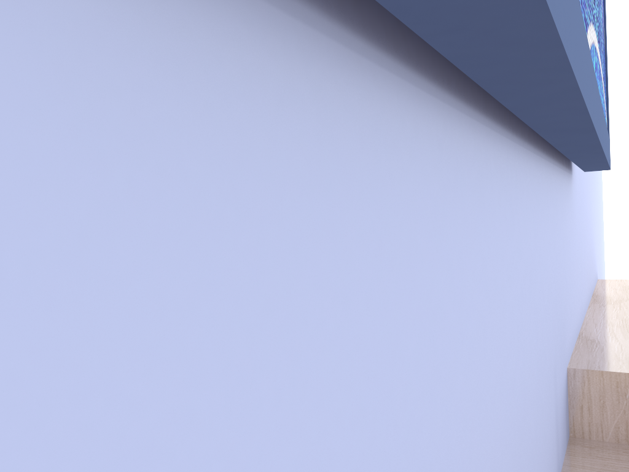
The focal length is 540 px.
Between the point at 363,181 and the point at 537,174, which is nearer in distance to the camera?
the point at 363,181

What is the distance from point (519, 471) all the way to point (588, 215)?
4.25 ft

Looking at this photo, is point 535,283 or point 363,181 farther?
point 535,283

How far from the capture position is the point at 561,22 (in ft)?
0.78

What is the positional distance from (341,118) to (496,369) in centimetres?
31

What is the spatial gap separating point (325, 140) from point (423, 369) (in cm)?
15

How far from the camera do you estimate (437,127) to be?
1.04 ft

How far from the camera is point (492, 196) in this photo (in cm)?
45

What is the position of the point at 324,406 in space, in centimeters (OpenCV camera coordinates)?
(0, 6, 19)

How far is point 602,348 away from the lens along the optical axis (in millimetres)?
1073

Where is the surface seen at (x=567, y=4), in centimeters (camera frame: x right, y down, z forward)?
(12, -11, 27)

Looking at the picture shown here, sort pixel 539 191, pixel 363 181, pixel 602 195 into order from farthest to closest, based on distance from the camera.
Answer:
pixel 602 195 > pixel 539 191 > pixel 363 181

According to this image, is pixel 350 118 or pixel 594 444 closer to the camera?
pixel 350 118

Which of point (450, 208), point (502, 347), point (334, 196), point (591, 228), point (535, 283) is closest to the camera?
point (334, 196)

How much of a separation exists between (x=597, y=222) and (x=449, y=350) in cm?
218

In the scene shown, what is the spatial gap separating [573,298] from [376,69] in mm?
1015

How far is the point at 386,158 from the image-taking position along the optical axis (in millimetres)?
248

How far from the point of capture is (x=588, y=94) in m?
0.42

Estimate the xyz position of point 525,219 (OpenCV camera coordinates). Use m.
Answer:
(0.23, -0.02, 0.59)

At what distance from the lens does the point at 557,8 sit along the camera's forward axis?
224 millimetres

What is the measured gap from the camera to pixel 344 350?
0.68ft

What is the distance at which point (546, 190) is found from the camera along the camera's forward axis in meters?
0.76

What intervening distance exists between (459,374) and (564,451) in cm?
67
